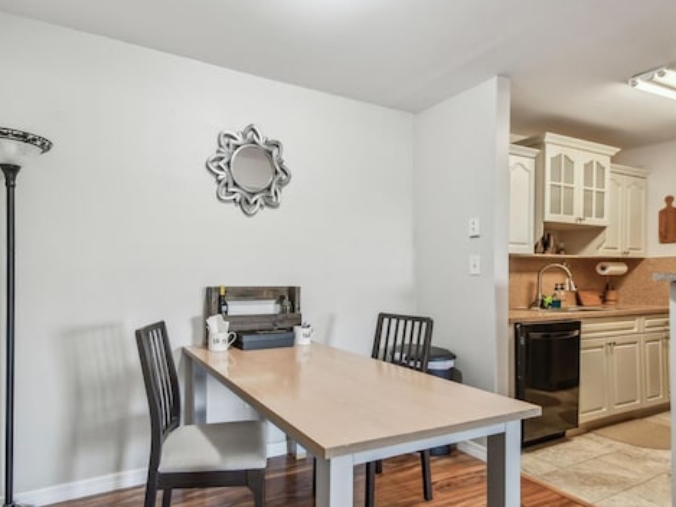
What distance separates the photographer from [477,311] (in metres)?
2.78

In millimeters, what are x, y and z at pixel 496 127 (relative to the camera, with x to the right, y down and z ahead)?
(920, -742, 2700)

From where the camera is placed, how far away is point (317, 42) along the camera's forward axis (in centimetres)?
229

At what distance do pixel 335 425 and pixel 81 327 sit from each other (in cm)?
154

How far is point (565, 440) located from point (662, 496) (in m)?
0.81

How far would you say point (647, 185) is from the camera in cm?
445

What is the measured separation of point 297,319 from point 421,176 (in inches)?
56.2

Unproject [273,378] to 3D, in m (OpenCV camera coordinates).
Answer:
(-0.26, 0.49, 1.64)

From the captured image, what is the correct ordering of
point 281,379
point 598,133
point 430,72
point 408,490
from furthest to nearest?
point 598,133 > point 430,72 > point 408,490 > point 281,379

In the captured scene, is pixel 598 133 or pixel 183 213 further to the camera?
pixel 598 133

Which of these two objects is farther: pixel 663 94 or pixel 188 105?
pixel 663 94

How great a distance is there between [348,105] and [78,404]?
96.4 inches

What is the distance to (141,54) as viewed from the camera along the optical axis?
2.26 metres

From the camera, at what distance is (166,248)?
2.27 meters

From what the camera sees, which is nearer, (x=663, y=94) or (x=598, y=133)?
(x=663, y=94)

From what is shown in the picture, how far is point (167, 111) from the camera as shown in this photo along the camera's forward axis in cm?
232

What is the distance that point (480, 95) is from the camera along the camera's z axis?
9.27 ft

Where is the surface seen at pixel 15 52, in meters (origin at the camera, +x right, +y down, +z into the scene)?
(-1.53, -0.95, 1.91)

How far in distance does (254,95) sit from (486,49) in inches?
51.9

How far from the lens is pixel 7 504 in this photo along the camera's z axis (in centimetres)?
169

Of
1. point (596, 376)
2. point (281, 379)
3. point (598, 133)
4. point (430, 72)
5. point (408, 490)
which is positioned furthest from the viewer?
point (598, 133)

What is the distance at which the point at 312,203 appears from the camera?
282 centimetres

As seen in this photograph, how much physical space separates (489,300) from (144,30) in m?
2.42
